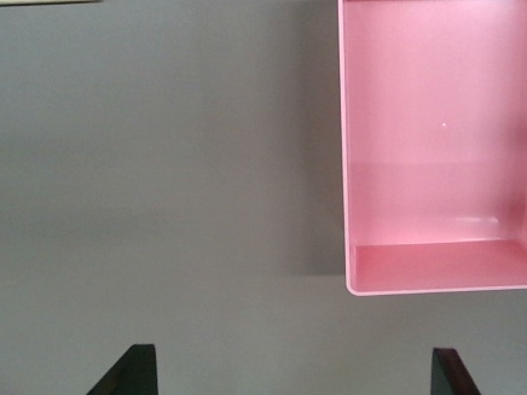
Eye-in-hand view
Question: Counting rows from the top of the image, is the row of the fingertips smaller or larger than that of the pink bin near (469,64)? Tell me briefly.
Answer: The row number is larger for the fingertips.

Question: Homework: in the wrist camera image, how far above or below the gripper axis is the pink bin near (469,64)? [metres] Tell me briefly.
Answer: That's 0.155 m up, gripper frame.

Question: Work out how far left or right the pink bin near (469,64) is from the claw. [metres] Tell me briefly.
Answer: I'd say 0.173 m right.

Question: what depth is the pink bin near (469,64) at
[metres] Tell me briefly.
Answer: Depth: 0.528 m.

